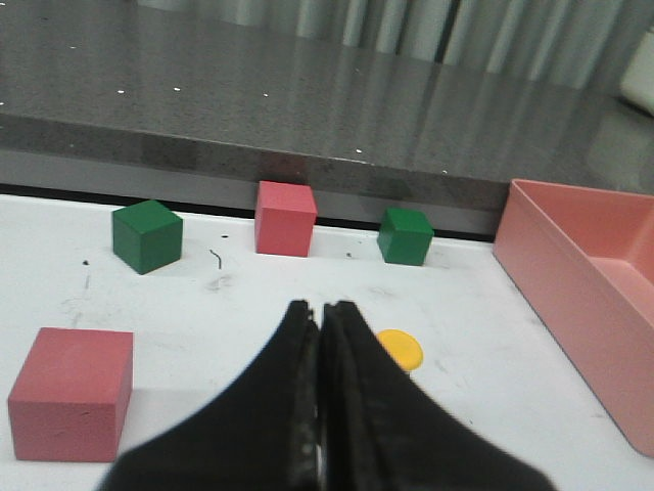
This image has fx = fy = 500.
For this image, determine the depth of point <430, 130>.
29.4 in.
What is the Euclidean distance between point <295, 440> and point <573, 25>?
55.1 in.
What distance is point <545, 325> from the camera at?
21.6 in.
